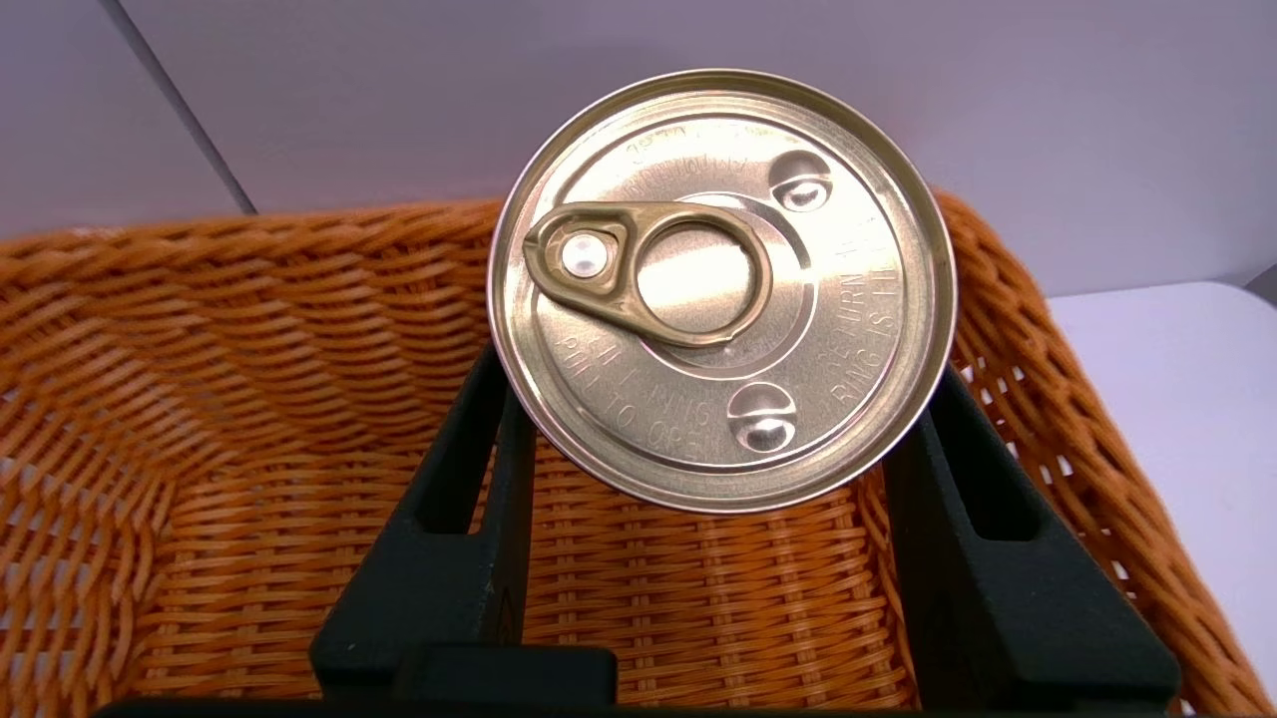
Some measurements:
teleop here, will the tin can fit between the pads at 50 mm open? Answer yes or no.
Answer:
no
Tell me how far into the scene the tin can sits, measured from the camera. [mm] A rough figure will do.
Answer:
100 mm
